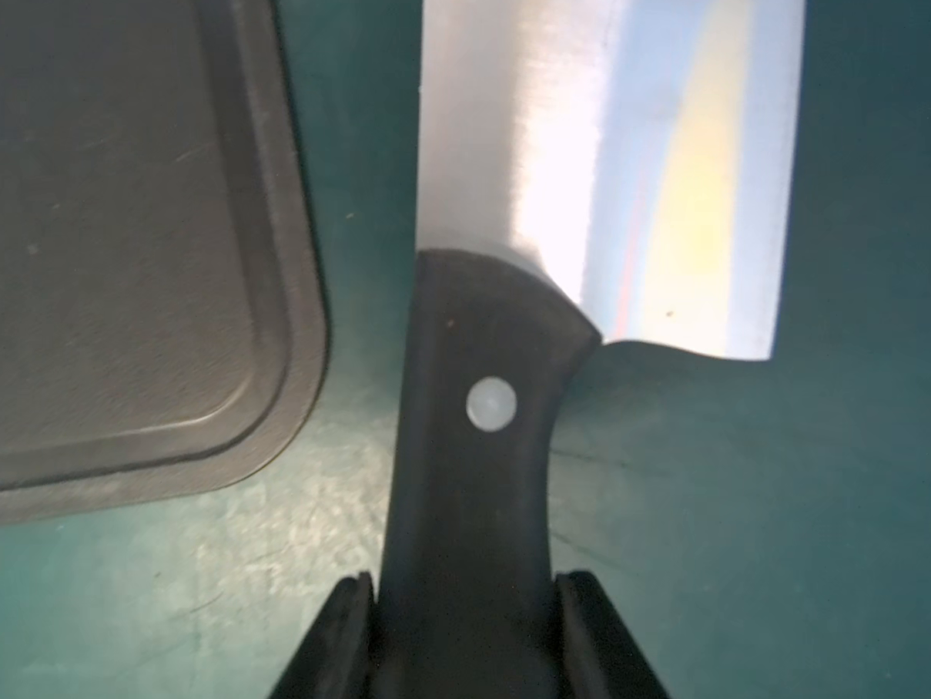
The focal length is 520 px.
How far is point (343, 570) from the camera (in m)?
0.158
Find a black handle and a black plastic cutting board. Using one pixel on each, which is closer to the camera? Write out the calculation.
Black handle: pixel (466, 642), depth ≈ 6.7 cm
Black plastic cutting board: pixel (19, 320), depth ≈ 14.9 cm
Comparison: 6.7 < 14.9
Closer: black handle
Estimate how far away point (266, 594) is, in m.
0.158
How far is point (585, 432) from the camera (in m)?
0.155
